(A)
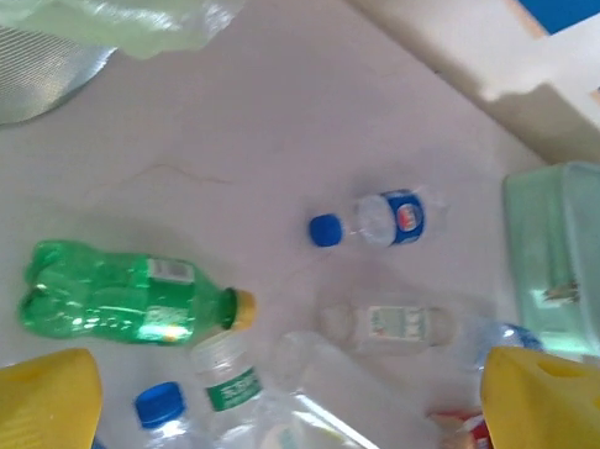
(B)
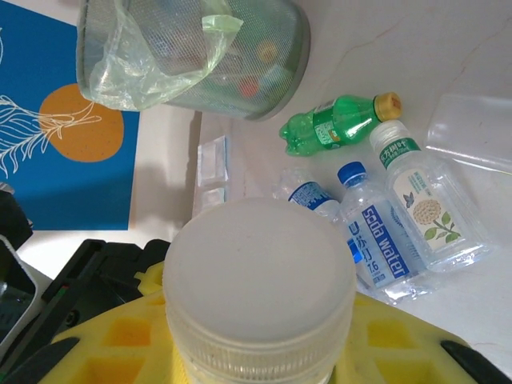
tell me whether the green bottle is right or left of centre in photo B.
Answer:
right
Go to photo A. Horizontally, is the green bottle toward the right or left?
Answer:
left
